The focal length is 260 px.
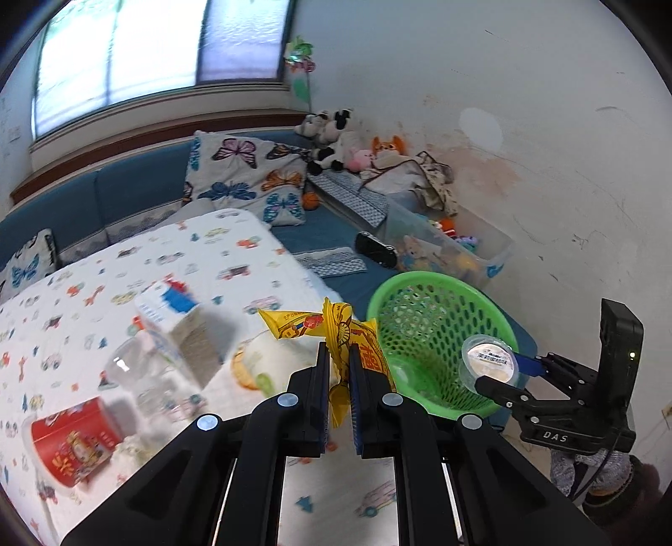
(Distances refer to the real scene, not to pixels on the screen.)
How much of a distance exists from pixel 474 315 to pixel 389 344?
0.639 ft

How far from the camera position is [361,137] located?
3.840 feet

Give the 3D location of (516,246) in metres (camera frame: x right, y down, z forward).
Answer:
(0.662, -0.143, 0.768)

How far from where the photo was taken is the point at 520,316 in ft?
2.671

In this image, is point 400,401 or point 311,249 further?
point 311,249

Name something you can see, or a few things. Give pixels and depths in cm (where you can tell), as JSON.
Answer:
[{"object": "table", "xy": [202, 247], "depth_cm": 42.8}, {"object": "yellow snack wrapper", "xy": [336, 326]}]

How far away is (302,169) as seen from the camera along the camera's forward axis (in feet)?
3.932

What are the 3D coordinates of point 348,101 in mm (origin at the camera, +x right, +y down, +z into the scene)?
(75, -1012, 1161)

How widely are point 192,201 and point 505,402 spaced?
1.172 metres

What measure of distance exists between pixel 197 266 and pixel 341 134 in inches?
41.52

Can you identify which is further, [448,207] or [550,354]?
[448,207]

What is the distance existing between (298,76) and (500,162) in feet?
4.125

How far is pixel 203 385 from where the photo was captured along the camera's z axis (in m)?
0.243

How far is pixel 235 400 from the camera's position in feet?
0.798

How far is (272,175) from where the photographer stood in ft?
3.598

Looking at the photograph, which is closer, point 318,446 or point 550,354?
point 318,446

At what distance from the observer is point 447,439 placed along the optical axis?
0.063 m

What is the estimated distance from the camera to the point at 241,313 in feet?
1.093
